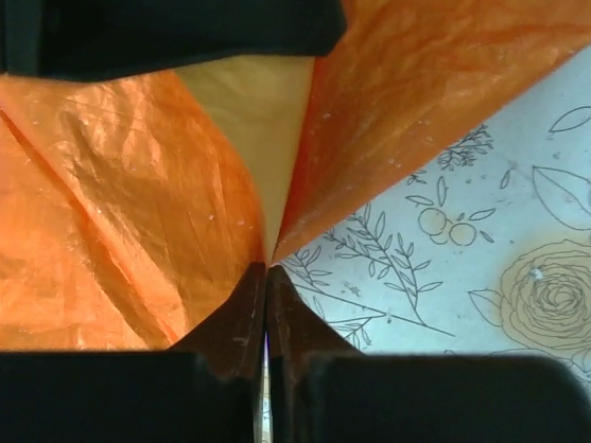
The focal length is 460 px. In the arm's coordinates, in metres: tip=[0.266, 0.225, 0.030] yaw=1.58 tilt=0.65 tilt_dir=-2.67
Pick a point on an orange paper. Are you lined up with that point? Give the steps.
Orange paper: at (148, 175)
Where the gripper would land, going straight down: (290, 247)
Error right in the picture ≈ -0.034 m
Error up in the picture ≈ 0.033 m
Picture right, in the arm's axes = (cos(yaw), sin(yaw)) = (cos(1.58), sin(1.58)) = (-0.009, 1.000)
Picture up, in the arm's axes = (-sin(yaw), cos(yaw)) = (-1.000, -0.009)
Move = error right * picture right + error up * picture up = -0.034 * (-0.009, 1.000) + 0.033 * (-1.000, -0.009) = (-0.033, -0.034) m
New position = tip + move = (0.266, 0.225) + (-0.033, -0.034) = (0.233, 0.191) m
Distance to move = sqrt((-0.033)^2 + (-0.034)^2) = 0.047 m
Lined up (within 0.02 m)? 0.047 >= 0.02, so no
